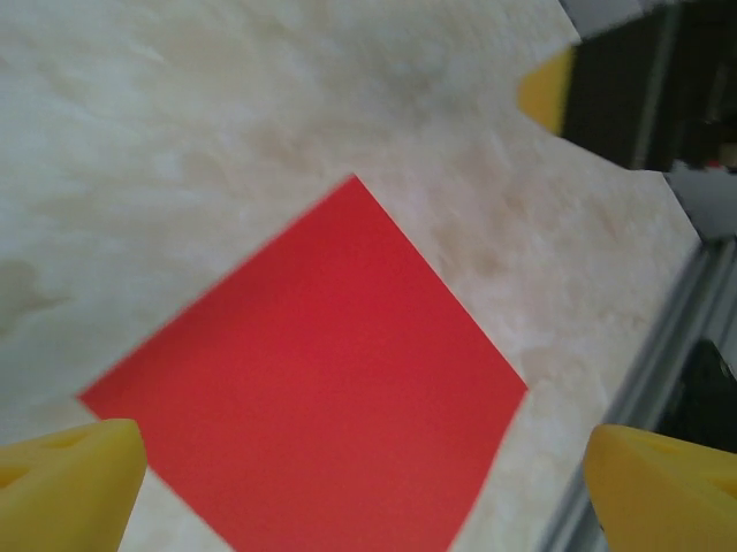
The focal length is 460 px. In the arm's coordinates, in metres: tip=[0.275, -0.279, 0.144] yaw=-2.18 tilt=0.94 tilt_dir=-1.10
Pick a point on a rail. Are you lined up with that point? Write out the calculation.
Rail: at (645, 380)
Spot straight below the gripper: (197, 440)
Offset right in the image ≈ 0.368 m
Offset up in the image ≈ 0.052 m
Image right, in the arm's axes = (cos(yaw), sin(yaw)) = (cos(-2.18), sin(-2.18)) = (-0.572, -0.820)
Image up, in the arm's axes = (-sin(yaw), cos(yaw)) = (0.820, -0.572)
Move = offset right × image right + offset up × image up = 0.368 × (-0.572, -0.820) + 0.052 × (0.820, -0.572) = (-0.168, -0.332) m
Goal = tip + move = (0.275, -0.279) + (-0.168, -0.332) = (0.107, -0.611) m
Length of the move = √((-0.168)² + (-0.332)²) = 0.372 m
Lined up (within 0.02 m)? 0.372 ≥ 0.02, so no
